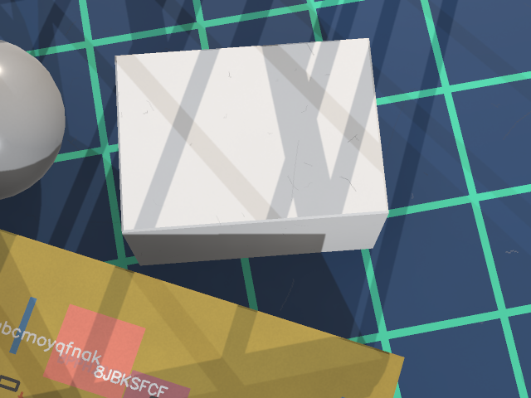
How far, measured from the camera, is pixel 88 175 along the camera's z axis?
1.474 ft

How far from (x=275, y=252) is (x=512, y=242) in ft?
0.335

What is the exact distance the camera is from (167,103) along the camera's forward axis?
0.394 metres

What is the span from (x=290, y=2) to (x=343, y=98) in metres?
0.094

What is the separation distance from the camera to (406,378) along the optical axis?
42.6cm

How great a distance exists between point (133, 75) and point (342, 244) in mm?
110

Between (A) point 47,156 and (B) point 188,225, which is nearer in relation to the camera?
(B) point 188,225

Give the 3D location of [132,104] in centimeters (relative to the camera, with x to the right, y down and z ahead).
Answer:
(-5.1, -3.6, 39.4)

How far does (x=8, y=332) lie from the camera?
0.362 metres

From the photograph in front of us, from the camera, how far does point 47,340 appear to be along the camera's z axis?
36.1cm

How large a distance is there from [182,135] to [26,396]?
0.111 meters

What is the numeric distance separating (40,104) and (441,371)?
196mm

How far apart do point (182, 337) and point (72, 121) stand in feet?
0.452

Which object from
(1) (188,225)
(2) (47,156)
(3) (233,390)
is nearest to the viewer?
(3) (233,390)

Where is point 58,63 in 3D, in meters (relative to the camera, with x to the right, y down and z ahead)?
(-0.093, -0.061, 0.463)

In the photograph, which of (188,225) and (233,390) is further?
(188,225)

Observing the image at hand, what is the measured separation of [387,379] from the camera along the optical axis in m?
0.358

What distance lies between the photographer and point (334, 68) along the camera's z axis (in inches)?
15.68

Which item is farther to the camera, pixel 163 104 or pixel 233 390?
pixel 163 104

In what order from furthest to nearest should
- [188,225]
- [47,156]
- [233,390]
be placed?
[47,156]
[188,225]
[233,390]

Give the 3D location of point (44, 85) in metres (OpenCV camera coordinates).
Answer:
(-0.088, -0.045, 0.408)

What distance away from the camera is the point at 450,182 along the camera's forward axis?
1.472 ft

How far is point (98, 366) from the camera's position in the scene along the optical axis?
0.359m
